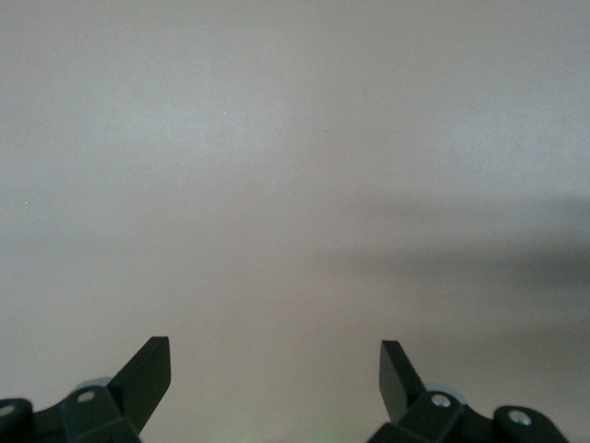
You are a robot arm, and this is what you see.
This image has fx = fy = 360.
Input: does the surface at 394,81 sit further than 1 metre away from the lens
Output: nope
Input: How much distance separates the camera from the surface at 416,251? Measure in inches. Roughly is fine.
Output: Depth: 24 inches.
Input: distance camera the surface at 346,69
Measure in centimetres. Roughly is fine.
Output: Around 57 centimetres.
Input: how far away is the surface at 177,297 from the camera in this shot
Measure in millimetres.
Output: 636 millimetres.
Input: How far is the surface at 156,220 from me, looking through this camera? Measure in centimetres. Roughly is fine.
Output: 62 centimetres, roughly.
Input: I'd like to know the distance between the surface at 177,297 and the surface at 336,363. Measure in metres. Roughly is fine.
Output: Just about 0.31 metres.
